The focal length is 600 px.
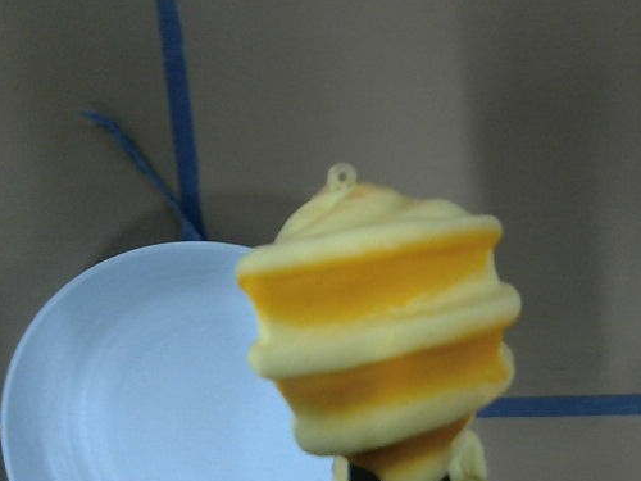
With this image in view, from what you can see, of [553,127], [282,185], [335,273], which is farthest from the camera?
[282,185]

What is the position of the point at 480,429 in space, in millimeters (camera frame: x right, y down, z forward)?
(74, 88, 273)

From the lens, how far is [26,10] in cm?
27.0

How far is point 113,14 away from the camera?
0.869ft

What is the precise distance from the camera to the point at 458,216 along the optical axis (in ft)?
0.41

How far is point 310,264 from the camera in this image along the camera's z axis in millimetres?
116

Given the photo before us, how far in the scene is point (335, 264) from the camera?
0.12 m

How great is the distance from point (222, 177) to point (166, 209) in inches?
1.22

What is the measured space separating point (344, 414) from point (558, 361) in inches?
7.00

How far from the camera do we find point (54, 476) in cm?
29.4

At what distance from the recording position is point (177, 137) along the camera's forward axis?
270 millimetres

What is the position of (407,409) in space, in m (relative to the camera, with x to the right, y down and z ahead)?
(0.017, 0.033, 0.116)

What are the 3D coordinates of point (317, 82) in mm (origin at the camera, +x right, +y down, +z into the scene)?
(-1, -67, 257)

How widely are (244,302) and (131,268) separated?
51 millimetres

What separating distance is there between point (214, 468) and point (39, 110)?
188mm

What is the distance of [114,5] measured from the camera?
264 millimetres

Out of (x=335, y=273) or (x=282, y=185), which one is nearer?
(x=335, y=273)

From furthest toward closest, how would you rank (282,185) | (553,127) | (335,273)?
(282,185) > (553,127) > (335,273)

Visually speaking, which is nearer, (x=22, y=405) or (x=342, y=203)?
(x=342, y=203)

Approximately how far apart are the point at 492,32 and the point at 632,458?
0.20 metres

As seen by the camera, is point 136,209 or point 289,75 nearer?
point 289,75

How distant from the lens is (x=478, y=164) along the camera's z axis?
25.3 cm

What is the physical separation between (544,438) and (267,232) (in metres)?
0.16
